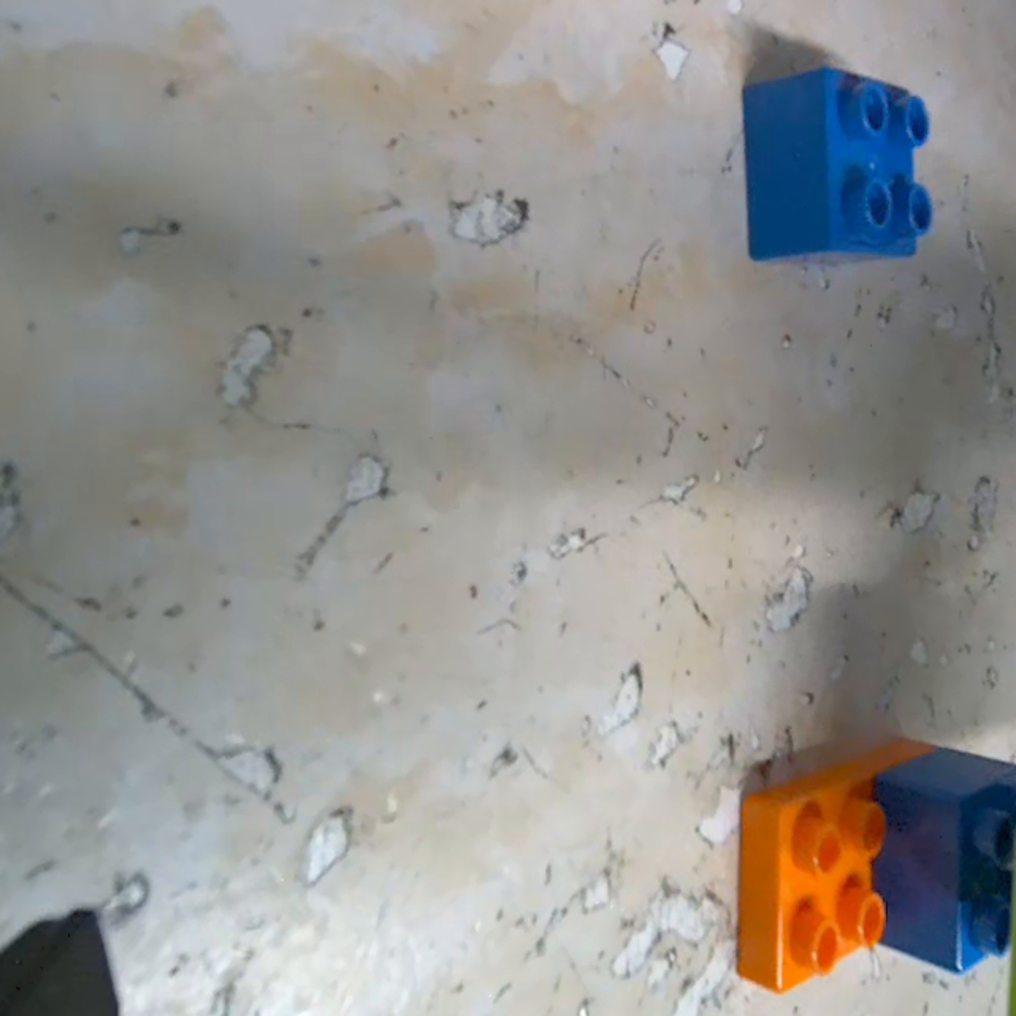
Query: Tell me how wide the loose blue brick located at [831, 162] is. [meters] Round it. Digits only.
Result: 0.04
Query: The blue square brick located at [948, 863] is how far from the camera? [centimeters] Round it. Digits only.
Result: 20
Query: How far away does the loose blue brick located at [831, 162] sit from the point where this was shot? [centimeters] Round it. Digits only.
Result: 19
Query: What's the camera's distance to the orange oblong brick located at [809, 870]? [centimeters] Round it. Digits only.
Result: 19
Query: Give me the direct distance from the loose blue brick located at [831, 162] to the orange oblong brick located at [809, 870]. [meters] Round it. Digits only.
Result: 0.12
